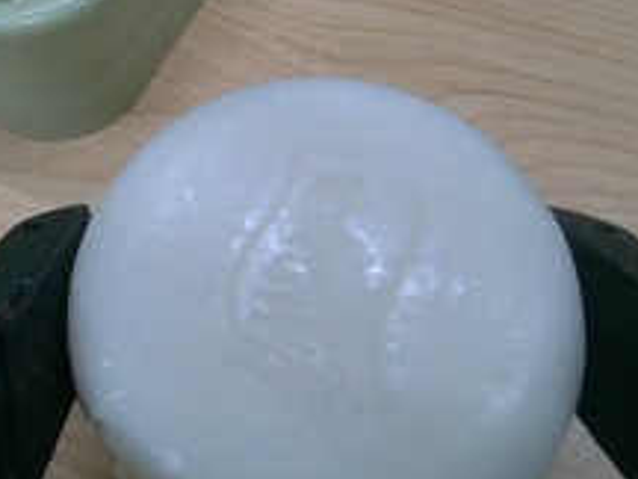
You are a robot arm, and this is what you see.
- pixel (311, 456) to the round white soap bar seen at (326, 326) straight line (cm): 1.4
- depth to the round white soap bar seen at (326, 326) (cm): 7.2
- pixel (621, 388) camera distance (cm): 8.2
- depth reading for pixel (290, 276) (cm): 7.3
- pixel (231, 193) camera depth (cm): 7.7
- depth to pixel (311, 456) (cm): 6.8
